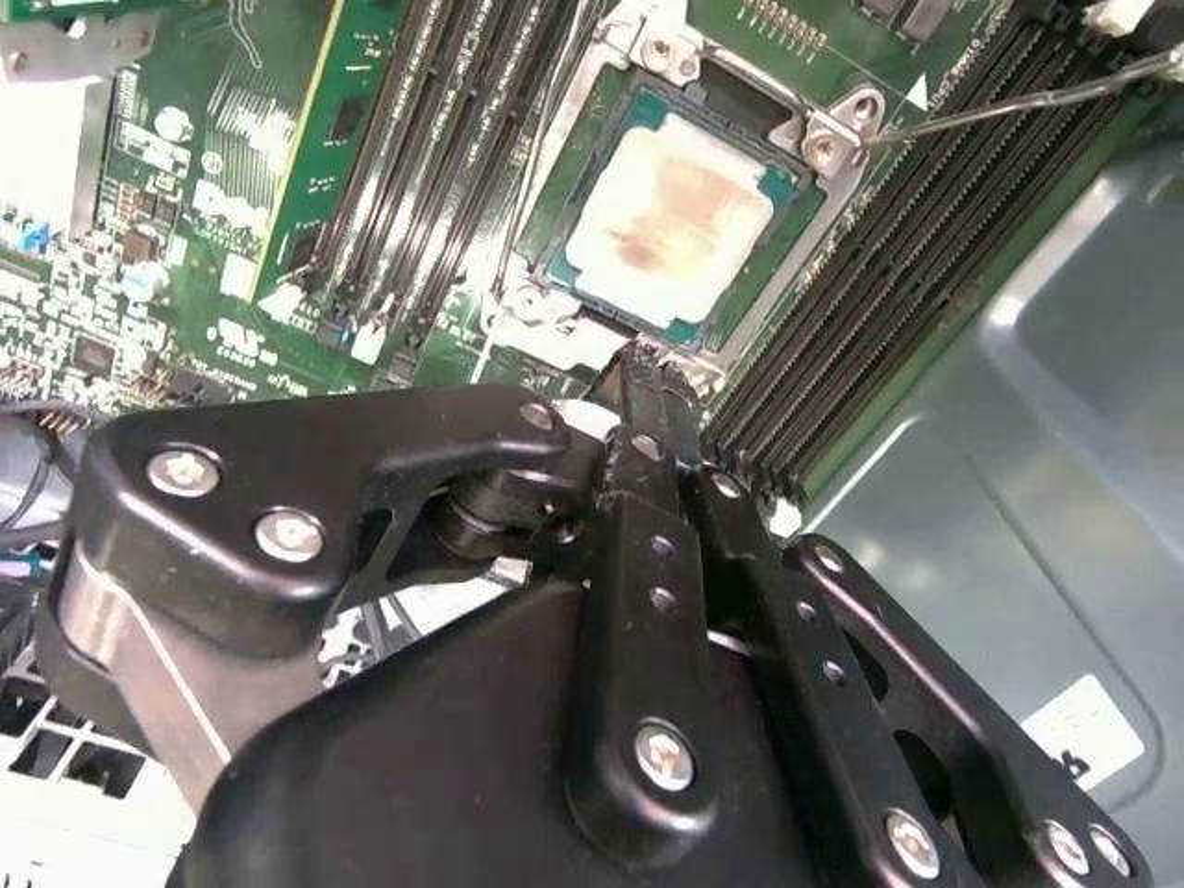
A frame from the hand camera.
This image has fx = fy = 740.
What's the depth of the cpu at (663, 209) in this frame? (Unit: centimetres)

The cpu at (663, 209) sits about 18.3 centimetres away.

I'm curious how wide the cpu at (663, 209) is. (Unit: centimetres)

4.8 centimetres, roughly.

